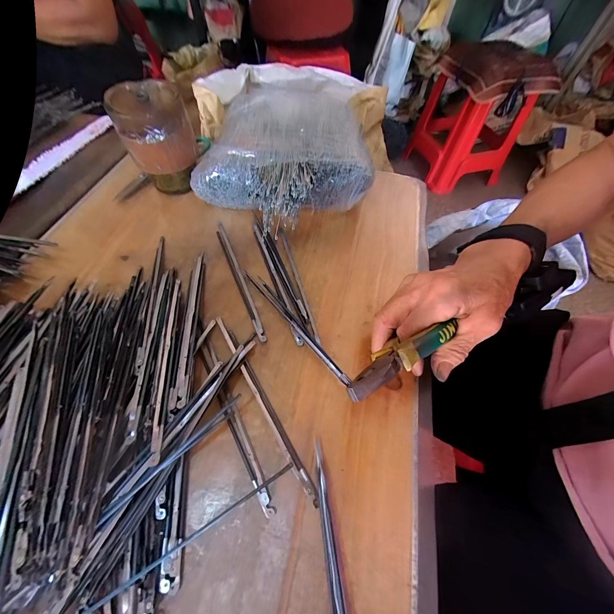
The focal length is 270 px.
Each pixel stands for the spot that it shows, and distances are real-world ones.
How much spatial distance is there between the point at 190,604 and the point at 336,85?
68.0 cm

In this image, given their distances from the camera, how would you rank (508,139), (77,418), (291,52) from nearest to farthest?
(77,418)
(291,52)
(508,139)

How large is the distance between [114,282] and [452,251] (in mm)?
785

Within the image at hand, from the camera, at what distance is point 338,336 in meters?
0.278

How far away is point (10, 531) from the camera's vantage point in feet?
0.516

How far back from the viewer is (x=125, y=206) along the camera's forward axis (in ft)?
1.239

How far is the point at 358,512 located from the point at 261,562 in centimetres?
7.6

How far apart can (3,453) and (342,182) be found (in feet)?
1.259

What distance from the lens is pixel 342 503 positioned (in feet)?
0.679

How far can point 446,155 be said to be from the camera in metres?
1.399

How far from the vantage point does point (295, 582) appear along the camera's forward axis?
0.597 feet

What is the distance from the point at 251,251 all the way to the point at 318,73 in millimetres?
386

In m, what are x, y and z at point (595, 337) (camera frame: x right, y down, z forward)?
(0.302, 0.032, 0.280)

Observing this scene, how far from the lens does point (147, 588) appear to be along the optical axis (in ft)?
0.563

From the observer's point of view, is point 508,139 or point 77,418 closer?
point 77,418

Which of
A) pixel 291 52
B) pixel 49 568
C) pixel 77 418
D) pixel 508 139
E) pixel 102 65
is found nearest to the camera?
pixel 49 568

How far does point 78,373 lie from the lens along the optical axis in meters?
0.219

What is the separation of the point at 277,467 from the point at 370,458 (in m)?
0.078

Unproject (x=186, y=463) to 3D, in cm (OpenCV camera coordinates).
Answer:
(-9.8, 12.6, 21.6)

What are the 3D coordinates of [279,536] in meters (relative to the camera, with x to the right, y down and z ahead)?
(-0.020, 0.167, 0.194)

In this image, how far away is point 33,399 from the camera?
0.197 m

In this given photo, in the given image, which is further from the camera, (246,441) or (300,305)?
(300,305)

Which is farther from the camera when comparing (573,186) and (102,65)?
(102,65)
